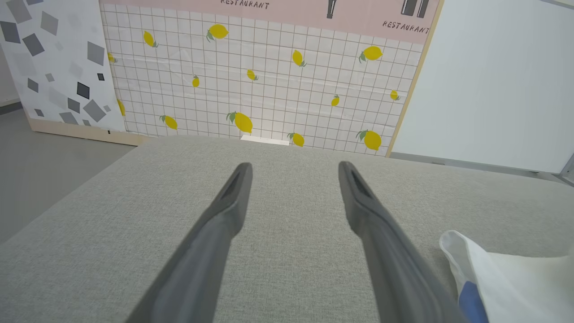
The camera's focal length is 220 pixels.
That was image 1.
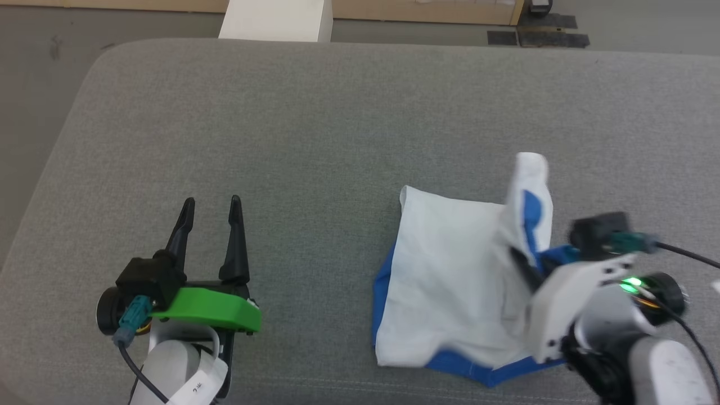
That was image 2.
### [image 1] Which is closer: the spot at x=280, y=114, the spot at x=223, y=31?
The spot at x=223, y=31.

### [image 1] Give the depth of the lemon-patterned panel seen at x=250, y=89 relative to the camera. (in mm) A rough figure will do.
917 millimeters.

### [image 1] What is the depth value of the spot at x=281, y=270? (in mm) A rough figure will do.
224 millimeters.

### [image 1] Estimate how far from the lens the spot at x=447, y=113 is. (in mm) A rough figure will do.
1072 millimeters.

